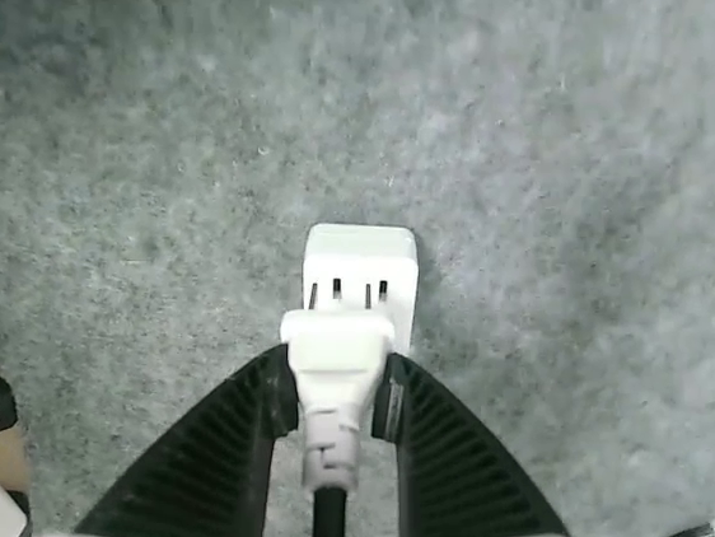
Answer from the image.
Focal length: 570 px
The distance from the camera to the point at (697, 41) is 5.7 inches.
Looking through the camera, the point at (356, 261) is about 5.5 inches away.
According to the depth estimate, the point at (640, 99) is 5.9 inches from the camera.
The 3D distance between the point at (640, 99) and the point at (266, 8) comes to 3.9 inches.
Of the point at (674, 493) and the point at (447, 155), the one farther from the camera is the point at (674, 493).
